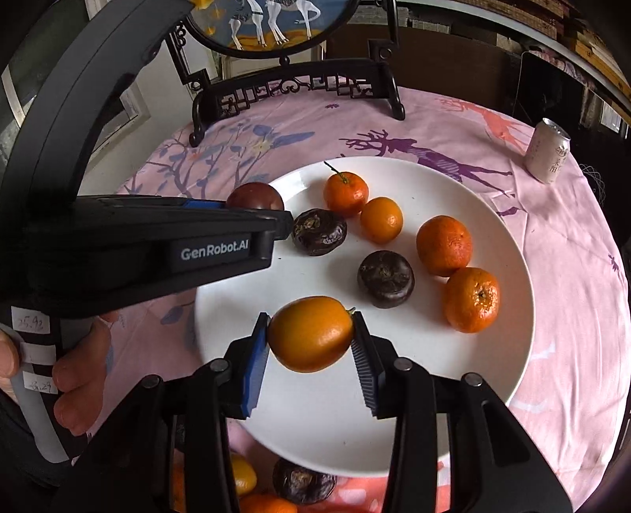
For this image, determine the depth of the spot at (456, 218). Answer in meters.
Close to 0.189 meters.
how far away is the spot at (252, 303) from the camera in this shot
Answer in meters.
Roughly 0.180 meters.
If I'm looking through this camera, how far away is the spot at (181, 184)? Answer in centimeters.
The depth is 31.1 centimeters.
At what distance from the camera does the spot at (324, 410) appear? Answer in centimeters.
Approximately 13.4 centimeters.
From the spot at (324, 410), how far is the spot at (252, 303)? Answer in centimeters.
My estimate is 9.5 centimeters.
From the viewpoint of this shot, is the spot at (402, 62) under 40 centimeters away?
nope
